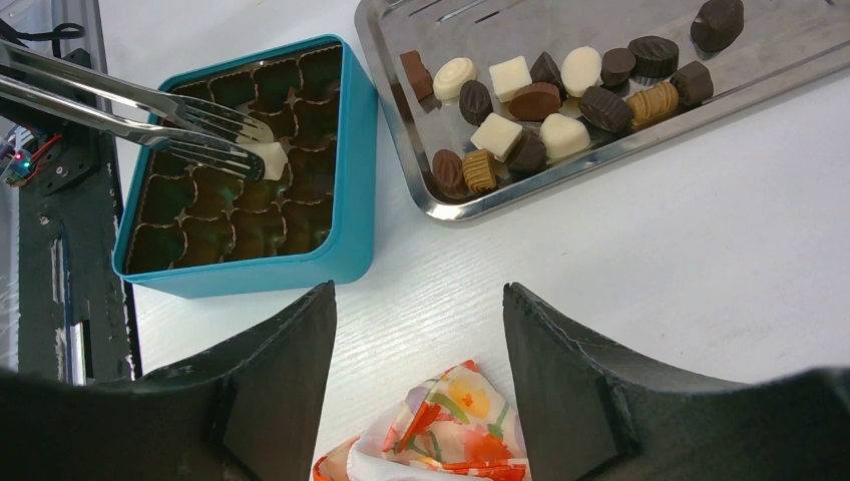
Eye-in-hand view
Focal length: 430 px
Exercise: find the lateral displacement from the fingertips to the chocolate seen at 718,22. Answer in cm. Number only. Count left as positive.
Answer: -20.1
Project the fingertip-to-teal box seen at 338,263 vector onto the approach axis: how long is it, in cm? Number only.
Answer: 8.7
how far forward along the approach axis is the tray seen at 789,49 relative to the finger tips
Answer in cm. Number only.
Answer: 19.7
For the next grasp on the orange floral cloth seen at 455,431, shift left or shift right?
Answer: right
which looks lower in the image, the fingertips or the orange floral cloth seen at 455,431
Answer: the orange floral cloth seen at 455,431
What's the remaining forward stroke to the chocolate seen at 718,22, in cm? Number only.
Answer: 21.6
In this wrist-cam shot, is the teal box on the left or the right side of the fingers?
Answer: left
